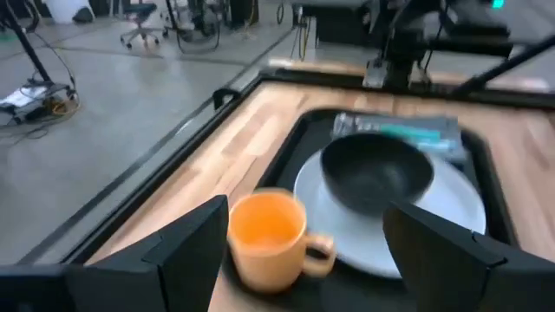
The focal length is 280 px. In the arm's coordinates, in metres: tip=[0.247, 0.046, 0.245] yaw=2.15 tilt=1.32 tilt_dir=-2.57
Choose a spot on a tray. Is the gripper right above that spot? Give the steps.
Tray: at (293, 148)
Spot straight below the gripper: below the image
Error right in the image ≈ 0.014 m
Error up in the image ≈ 0.384 m
Image right, in the arm's axes = (cos(yaw), sin(yaw)) = (cos(2.15), sin(2.15)) = (-0.547, 0.837)
Image up, in the arm's axes = (-sin(yaw), cos(yaw)) = (-0.837, -0.547)
Move = error right * image right + error up * image up = 0.014 * (-0.547, 0.837) + 0.384 * (-0.837, -0.547) = (-0.329, -0.198) m
New position = tip + move = (0.247, 0.046) + (-0.329, -0.198) = (-0.082, -0.152) m
Length of the move = sqrt((-0.329)^2 + (-0.198)^2) = 0.384 m
Lined up (within 0.02 m)? 0.384 >= 0.02, so no
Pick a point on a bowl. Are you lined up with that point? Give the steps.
Bowl: at (376, 172)
Spot straight below the gripper: below the image
Error right in the image ≈ 0.142 m
Error up in the image ≈ 0.276 m
Image right, in the arm's axes = (cos(yaw), sin(yaw)) = (cos(2.15), sin(2.15)) = (-0.547, 0.837)
Image up, in the arm's axes = (-sin(yaw), cos(yaw)) = (-0.837, -0.547)
Move = error right * image right + error up * image up = 0.142 * (-0.547, 0.837) + 0.276 * (-0.837, -0.547) = (-0.309, -0.032) m
New position = tip + move = (0.247, 0.046) + (-0.309, -0.032) = (-0.062, 0.014) m
Length of the move = sqrt((-0.309)^2 + (-0.032)^2) = 0.311 m
Lined up (within 0.02 m)? 0.311 >= 0.02, so no
